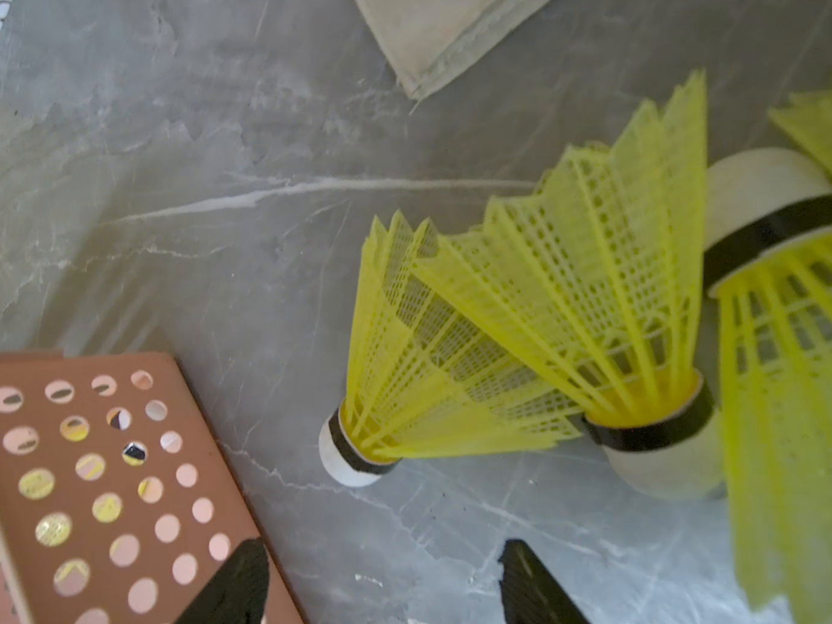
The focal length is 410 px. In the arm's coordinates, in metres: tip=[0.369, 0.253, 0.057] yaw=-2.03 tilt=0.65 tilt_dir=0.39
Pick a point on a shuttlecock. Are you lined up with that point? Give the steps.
Shuttlecock: pixel (791, 293)
Where the gripper would land if lowered straight down: (449, 484)
Offset right in the image ~ 0.075 m
Offset up in the image ~ 0.058 m
Image right, in the arm's axes = (cos(yaw), sin(yaw)) = (cos(-2.03), sin(-2.03)) = (-0.443, -0.896)
Image up, in the arm's axes = (-sin(yaw), cos(yaw)) = (0.896, -0.443)
Move = offset right * image right + offset up * image up = 0.075 * (-0.443, -0.896) + 0.058 * (0.896, -0.443) = (0.019, -0.093) m
New position = tip + move = (0.369, 0.253) + (0.019, -0.093) = (0.388, 0.160) m
Length of the move = sqrt(0.019**2 + (-0.093)**2) = 0.095 m
Lined up (within 0.02 m)? 0.095 >= 0.02, so no
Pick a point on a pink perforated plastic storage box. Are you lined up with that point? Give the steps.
Pink perforated plastic storage box: pixel (33, 588)
Where the gripper would land if lowered straight down: (449, 484)
Offset right in the image ~ -0.087 m
Offset up in the image ~ -0.016 m
Image right, in the arm's axes = (cos(yaw), sin(yaw)) = (cos(-2.03), sin(-2.03)) = (-0.443, -0.896)
Image up, in the arm's axes = (-sin(yaw), cos(yaw)) = (0.896, -0.443)
Move = offset right * image right + offset up * image up = -0.087 * (-0.443, -0.896) + (-0.016) * (0.896, -0.443) = (0.024, 0.085) m
New position = tip + move = (0.369, 0.253) + (0.024, 0.085) = (0.393, 0.338) m
Length of the move = sqrt(0.024**2 + 0.085**2) = 0.088 m
Lined up (within 0.02 m)? 0.088 >= 0.02, so no
